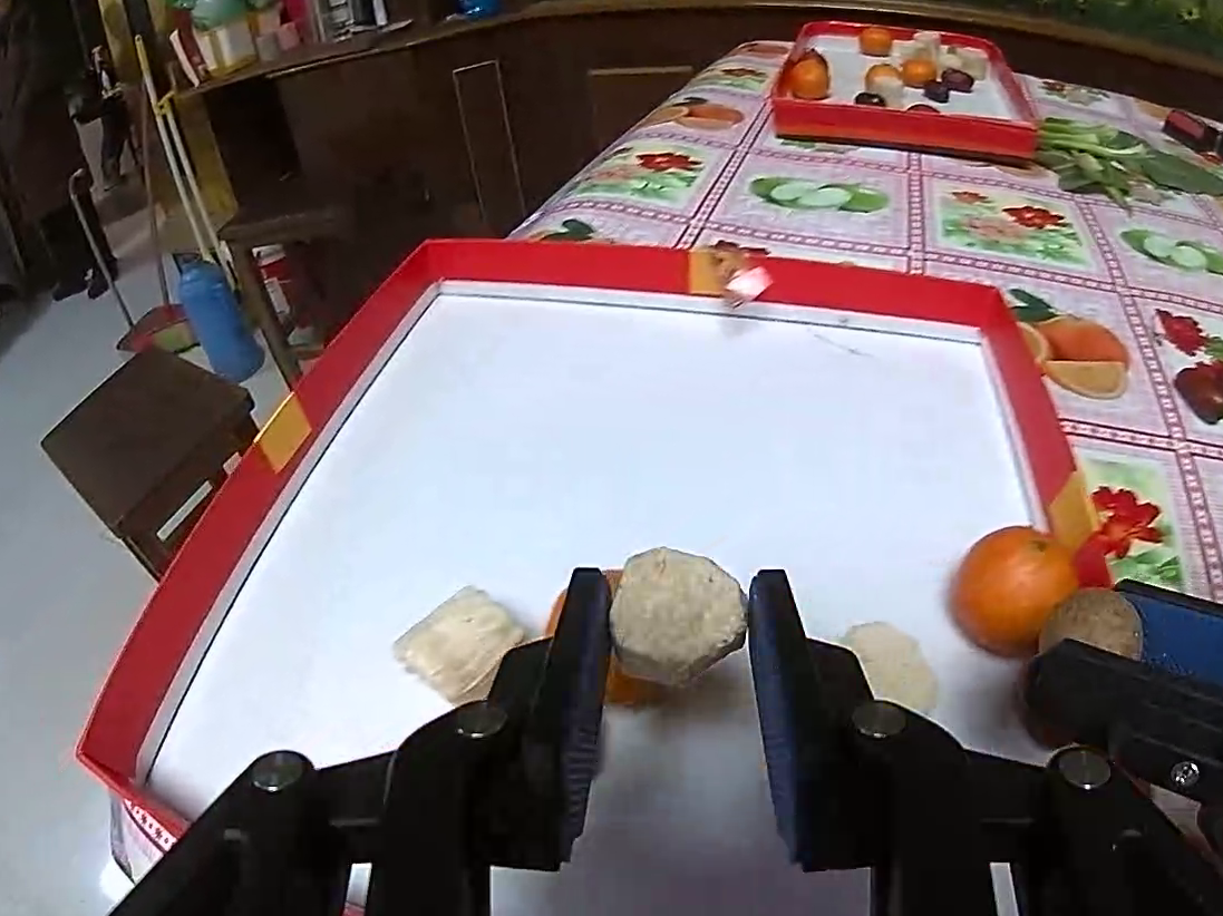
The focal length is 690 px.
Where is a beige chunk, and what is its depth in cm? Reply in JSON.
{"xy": [677, 604], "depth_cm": 11.3}
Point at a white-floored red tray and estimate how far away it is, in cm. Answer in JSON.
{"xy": [522, 413], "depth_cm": 25.0}
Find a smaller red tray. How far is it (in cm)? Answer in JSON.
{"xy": [832, 117], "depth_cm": 45.9}
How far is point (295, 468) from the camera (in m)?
0.22
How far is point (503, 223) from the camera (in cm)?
154.9
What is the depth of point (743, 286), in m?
0.28
